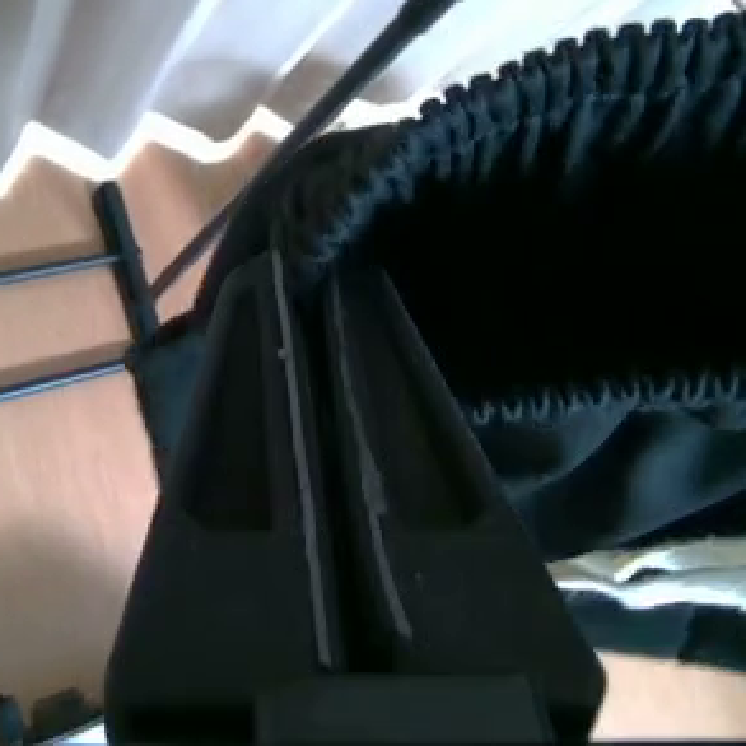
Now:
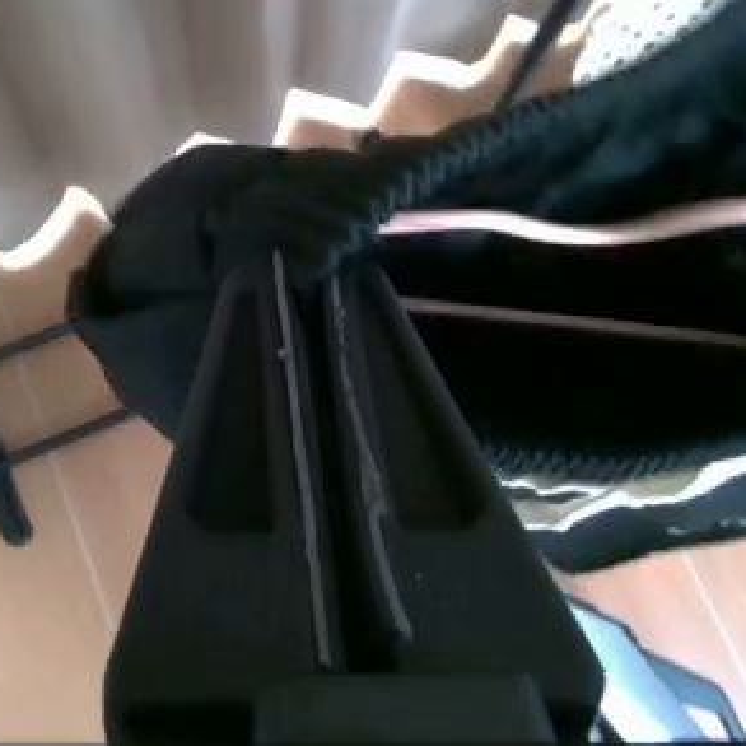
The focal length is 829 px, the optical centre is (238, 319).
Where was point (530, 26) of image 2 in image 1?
[280, 123]
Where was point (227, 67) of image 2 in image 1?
out of view
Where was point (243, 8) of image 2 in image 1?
[3, 11]
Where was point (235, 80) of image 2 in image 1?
out of view
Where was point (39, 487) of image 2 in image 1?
out of view
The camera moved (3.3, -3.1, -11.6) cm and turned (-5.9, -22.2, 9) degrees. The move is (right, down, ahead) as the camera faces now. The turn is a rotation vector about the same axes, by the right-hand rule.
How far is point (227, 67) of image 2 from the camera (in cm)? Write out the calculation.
In image 1: out of view, so can't triangulate
Estimated depth ≈ 116.4 cm
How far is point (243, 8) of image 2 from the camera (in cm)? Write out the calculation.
In image 1: (3, 11)
Lens distortion: small
Corrected for the turn = (3, 11) rotated by (5.9, 22.2, -9) degrees = (275, -59)
Parallax in y = -59 - 8 = -67 px
Pixels from centre = -59 - 319 = -378 px
Depth = (focal length * move down - pixels from centre * move ahead) / parallax = (829 * (-3.1) - (-378) * (-11.6)) / (-67) = (-2569.9 - 4384.8) / (-67) = -6954.7 / (-67) = 103.8 cm
